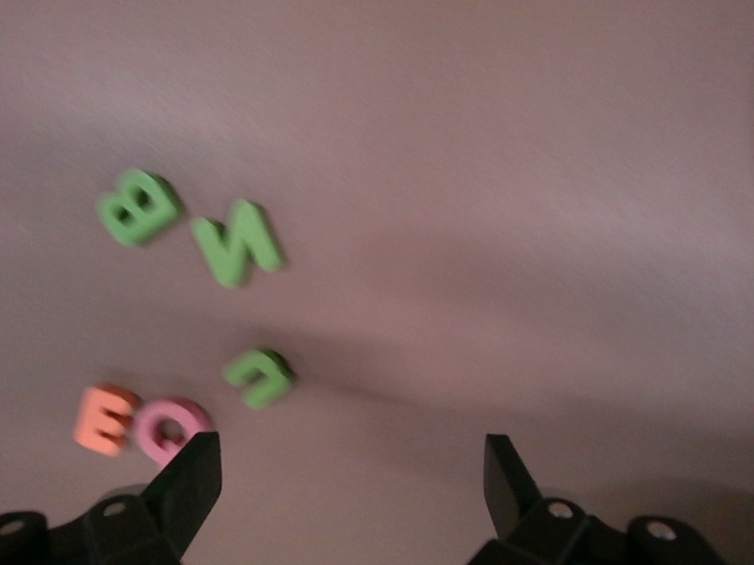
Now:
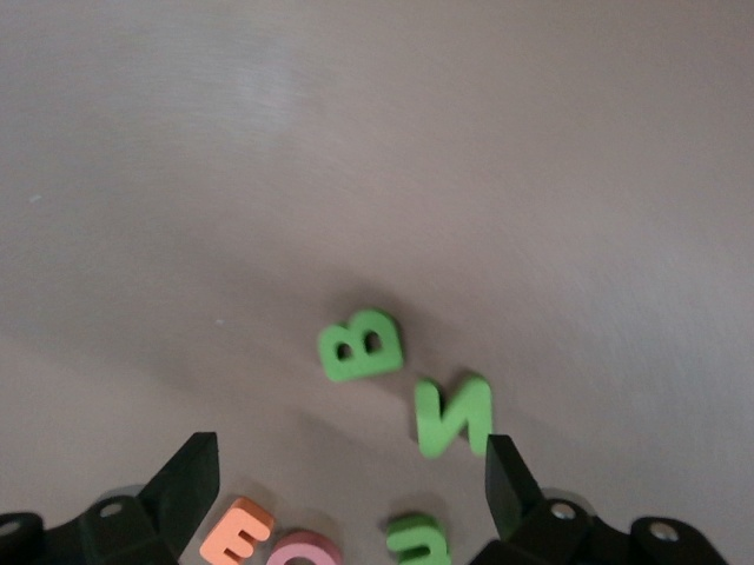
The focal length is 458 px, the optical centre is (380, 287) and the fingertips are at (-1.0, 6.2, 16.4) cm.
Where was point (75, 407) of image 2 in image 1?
out of view
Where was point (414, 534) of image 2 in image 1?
[246, 363]
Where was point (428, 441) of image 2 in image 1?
[222, 272]
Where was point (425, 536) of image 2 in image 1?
[254, 361]
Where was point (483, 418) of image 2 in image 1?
[259, 236]
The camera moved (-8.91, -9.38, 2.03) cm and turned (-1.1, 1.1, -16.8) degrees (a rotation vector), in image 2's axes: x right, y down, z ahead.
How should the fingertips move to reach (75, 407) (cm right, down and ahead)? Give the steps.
In image 1: out of view, so can't triangulate
Estimated depth: about 20.0 cm
Right of the camera: about -13.5 cm
Down from the camera: about 5.3 cm
Offset = (right, down, depth) - fingertips = (-13.5, 5.3, 20.0) - (-1.0, 6.2, 16.4) = (-12.5, -0.9, 3.6) cm
Would the fingertips close on that exact spot? no
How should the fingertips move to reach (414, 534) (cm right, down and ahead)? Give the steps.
In image 1: (246, 363)
Lens distortion: small
Without the rotation = (246, 363) rotated by (1.1, -1.1, 16.8) degrees = (222, 311)
Parallax in y = 311 - 534 = -223 px
Pixels from centre = 311 - 287 = 24 px
Depth = (focal length * move down - pixels from centre * move ahead) / parallax = (458 * (-9.38) - 24 * 2.03) / (-223) = (-4296.04 - 48.72) / (-223) = -4344.76 / (-223) = 19.5 cm
Right of the camera = (x - centre x) * depth / focal length = (414 - 380) * 19.5 / 458 = 1.4 cm
Down from the camera = (y - centre y) * depth / focal length = (534 - 287) * 19.5 / 458 = 10.5 cm
Offset = (right, down, depth) - fingertips = (1.4, 10.5, 19.5) - (-1.0, 6.2, 16.4) = (2.4, 4.3, 3.1) cm
Would the fingertips close on that exact spot? no
